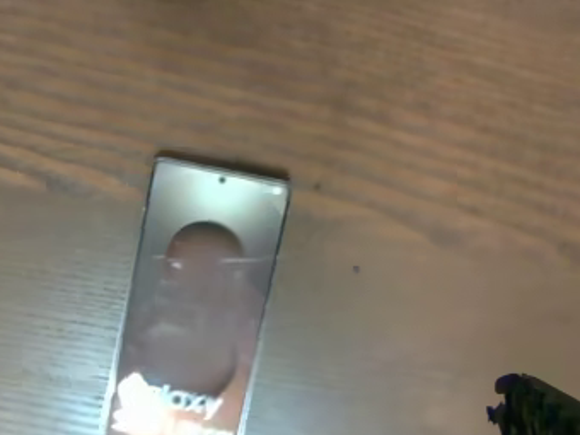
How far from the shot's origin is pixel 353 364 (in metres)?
0.334

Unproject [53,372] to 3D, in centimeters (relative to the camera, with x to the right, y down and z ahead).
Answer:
(-13.4, 8.8, 30.4)

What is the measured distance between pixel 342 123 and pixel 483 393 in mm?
185

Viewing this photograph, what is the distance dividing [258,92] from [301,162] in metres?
0.046

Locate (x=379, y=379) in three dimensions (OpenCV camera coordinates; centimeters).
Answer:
(5.2, 9.6, 33.7)

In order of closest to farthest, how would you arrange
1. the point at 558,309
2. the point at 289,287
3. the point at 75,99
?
the point at 75,99 → the point at 289,287 → the point at 558,309

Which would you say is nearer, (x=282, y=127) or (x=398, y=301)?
(x=282, y=127)

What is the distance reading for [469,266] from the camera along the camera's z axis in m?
0.340

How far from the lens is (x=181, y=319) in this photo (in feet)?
1.003

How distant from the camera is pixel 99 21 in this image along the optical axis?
29.0 cm

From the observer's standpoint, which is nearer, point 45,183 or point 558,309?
point 45,183

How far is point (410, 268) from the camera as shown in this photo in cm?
33.4

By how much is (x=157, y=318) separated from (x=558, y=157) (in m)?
0.253

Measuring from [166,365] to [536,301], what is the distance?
0.735 feet

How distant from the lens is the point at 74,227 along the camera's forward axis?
29.8cm

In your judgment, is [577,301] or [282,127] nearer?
[282,127]

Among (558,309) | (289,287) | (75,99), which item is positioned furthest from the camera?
(558,309)

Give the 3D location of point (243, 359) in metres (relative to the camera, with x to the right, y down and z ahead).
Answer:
(-0.027, 0.080, 0.313)

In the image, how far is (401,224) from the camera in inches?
13.00

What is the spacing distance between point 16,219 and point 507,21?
11.84 inches

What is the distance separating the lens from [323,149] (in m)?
0.318

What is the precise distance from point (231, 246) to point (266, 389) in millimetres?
89

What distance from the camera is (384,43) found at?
319 millimetres
